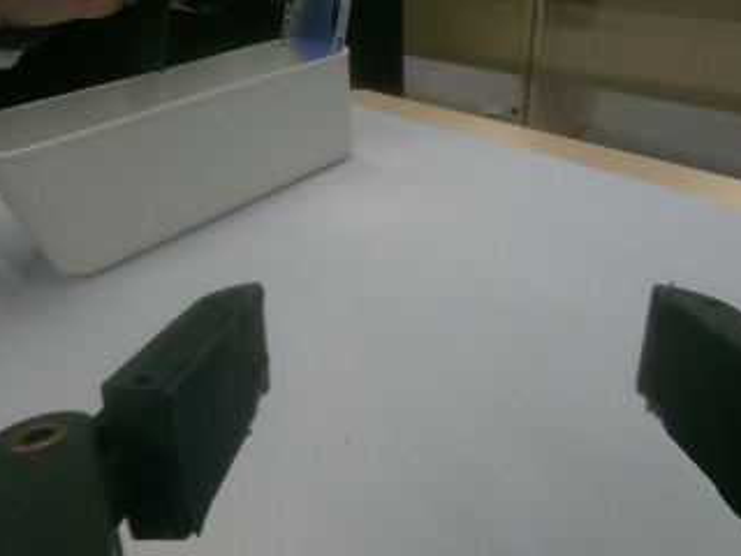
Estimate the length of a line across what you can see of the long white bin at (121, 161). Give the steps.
Physical span: about 26.2 cm
Edges: (5, 201), (351, 113)
Span in pixels = sqrt((351 - 5)^2 + (201 - 113)^2) = 357 px
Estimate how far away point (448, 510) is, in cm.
20.4
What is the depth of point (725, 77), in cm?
141.4
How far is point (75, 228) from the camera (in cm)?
32.1
